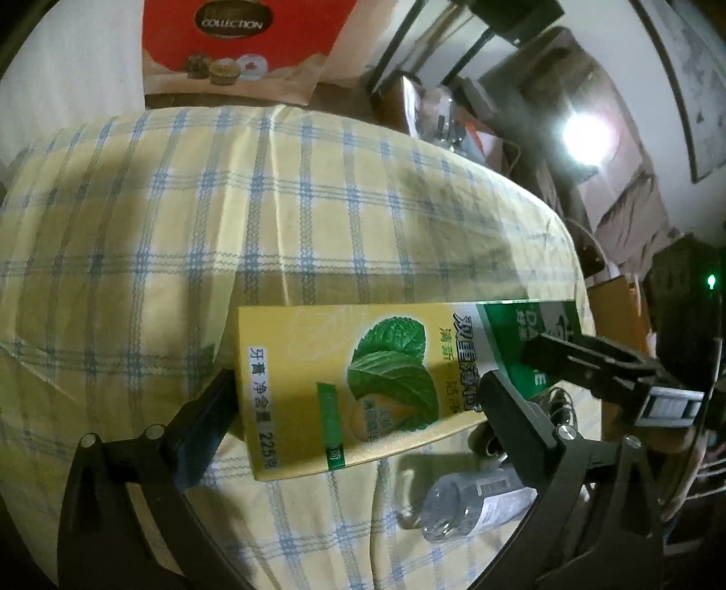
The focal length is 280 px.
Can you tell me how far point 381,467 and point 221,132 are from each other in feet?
0.688

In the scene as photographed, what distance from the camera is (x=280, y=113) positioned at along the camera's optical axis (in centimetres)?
15.6

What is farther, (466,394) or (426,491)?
(426,491)

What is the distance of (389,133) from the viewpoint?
0.195m

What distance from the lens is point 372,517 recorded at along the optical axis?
0.365ft

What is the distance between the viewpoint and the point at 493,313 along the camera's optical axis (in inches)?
4.98

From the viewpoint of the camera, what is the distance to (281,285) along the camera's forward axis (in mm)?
131

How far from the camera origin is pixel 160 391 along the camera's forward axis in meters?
0.092

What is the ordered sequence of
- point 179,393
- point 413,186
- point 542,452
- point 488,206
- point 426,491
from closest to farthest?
point 542,452, point 179,393, point 426,491, point 413,186, point 488,206

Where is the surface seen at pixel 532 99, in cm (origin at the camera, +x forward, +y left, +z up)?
(61.5, -55.3, 62.3)

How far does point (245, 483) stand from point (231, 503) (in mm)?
14

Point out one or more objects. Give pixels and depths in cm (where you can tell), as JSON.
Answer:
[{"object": "toothpaste box", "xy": [359, 385], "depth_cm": 8.9}, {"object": "checked tablecloth", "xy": [291, 218], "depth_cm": 14.2}, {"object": "clear bottle", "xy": [475, 503]}]

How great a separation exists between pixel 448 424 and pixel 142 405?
0.129 meters

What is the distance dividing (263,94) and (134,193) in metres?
0.387

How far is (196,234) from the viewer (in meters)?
0.118

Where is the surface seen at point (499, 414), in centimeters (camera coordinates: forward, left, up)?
(8.5, -5.0, -4.4)

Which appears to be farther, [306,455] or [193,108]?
[193,108]

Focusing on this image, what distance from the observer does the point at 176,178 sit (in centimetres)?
11.8
